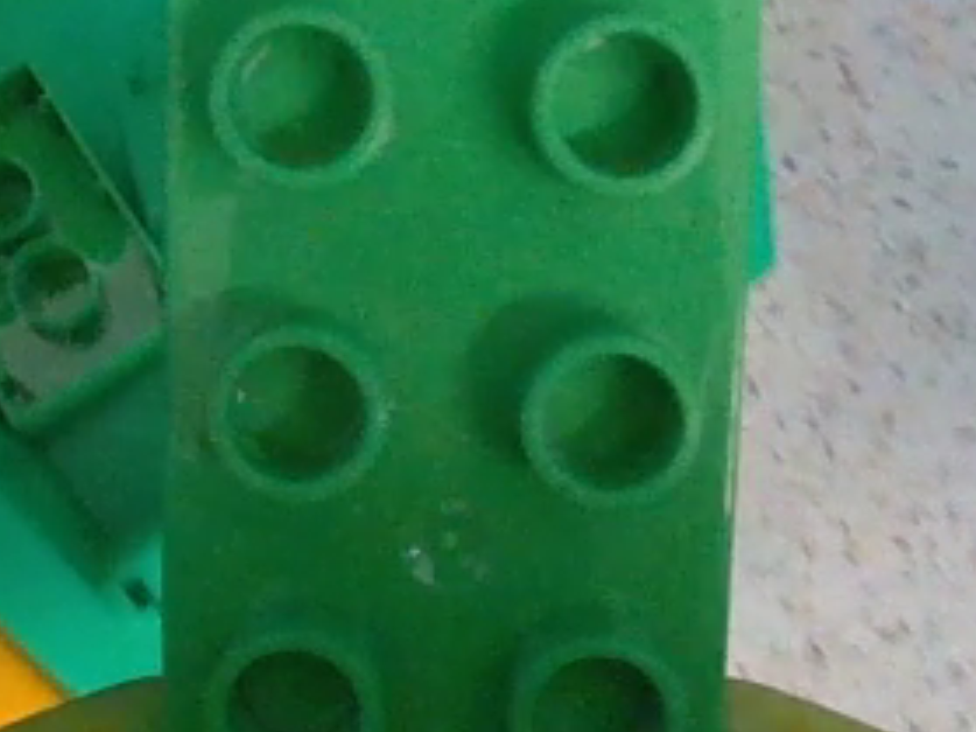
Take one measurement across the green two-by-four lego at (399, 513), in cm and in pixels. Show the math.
Actual span ≈ 3.1 cm
Edges: (164, 508), (727, 521)
Span in pixels = √((727 − 164)² + (521 − 508)²) = 563 px
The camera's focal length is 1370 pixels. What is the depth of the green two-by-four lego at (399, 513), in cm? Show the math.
Distance from the camera = focal length × actual span ÷ span in pixels = 1370 × 3.1 ÷ 563 = 7.5 cm
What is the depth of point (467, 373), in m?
0.073
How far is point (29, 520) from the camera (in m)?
0.157
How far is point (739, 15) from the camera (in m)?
0.074
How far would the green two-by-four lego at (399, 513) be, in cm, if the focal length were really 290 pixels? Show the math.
Distance from the camera = focal length × actual span ÷ span in pixels = 290 × 3.1 ÷ 563 = 1.6 cm
